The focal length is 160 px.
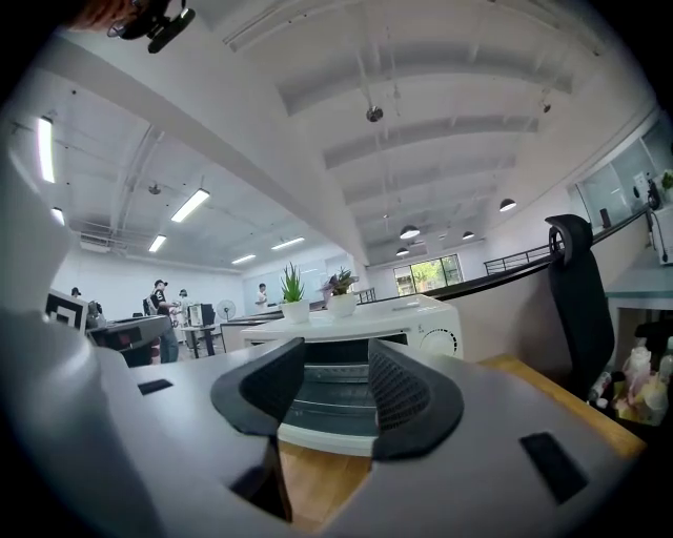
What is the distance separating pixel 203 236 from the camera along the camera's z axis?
422.7cm

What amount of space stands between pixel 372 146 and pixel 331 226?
1.862 m

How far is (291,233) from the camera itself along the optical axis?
526.0 centimetres

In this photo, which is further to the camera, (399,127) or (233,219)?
(233,219)

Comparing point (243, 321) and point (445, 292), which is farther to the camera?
point (243, 321)

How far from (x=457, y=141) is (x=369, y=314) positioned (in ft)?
14.179

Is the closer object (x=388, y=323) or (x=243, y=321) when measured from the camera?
(x=388, y=323)

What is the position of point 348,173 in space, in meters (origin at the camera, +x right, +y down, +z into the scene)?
(0.265, -2.035, 3.302)

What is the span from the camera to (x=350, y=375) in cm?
44.3

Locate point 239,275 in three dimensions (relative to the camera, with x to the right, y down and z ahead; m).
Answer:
(-3.891, 0.473, 5.762)

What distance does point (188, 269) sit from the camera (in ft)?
13.670

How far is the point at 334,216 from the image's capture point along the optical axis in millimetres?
3058

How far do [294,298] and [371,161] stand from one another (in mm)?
3589

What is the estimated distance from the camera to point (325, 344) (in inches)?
10.39

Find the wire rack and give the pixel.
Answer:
[339,392]

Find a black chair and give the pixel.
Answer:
(577, 304)

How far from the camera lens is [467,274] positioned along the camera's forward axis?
4.701 m

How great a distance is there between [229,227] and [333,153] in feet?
12.001

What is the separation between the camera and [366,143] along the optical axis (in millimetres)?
2651
